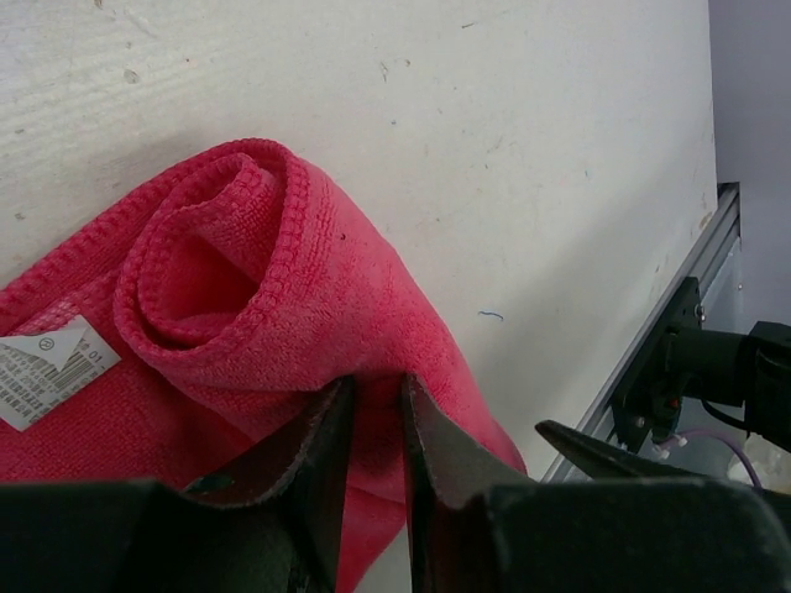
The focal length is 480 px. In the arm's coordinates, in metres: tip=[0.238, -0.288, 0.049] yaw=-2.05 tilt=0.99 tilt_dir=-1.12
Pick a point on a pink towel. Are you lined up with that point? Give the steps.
Pink towel: pixel (237, 281)
Going straight down, the gripper lands at: (377, 379)
Gap right in the picture ≈ -0.038 m
Gap up in the picture ≈ 0.032 m
Picture right, in the arm's axes = (cos(yaw), sin(yaw)) = (cos(-2.05), sin(-2.05)) = (-0.461, -0.887)
Picture up, in the arm's axes = (-sin(yaw), cos(yaw)) = (0.887, -0.461)
Move = gap right × picture right + gap up × picture up = -0.038 × (-0.461, -0.887) + 0.032 × (0.887, -0.461) = (0.046, 0.019) m
Goal = tip + move = (0.238, -0.288) + (0.046, 0.019) = (0.284, -0.269) m
Length of the move = √(0.046² + 0.019²) = 0.050 m
Lined up (within 0.02 m)? 0.050 ≥ 0.02, so no
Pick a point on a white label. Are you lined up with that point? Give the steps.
White label: pixel (45, 367)
Going straight down, the gripper lands at: (377, 379)
Gap right in the picture ≈ -0.079 m
Gap up in the picture ≈ 0.012 m
Picture right, in the arm's axes = (cos(yaw), sin(yaw)) = (cos(-2.05), sin(-2.05)) = (-0.461, -0.887)
Picture up, in the arm's axes = (-sin(yaw), cos(yaw)) = (0.887, -0.461)
Move = gap right × picture right + gap up × picture up = -0.079 × (-0.461, -0.887) + 0.012 × (0.887, -0.461) = (0.047, 0.065) m
Goal = tip + move = (0.238, -0.288) + (0.047, 0.065) = (0.285, -0.223) m
Length of the move = √(0.047² + 0.065²) = 0.080 m
Lined up (within 0.02 m)? 0.080 ≥ 0.02, so no
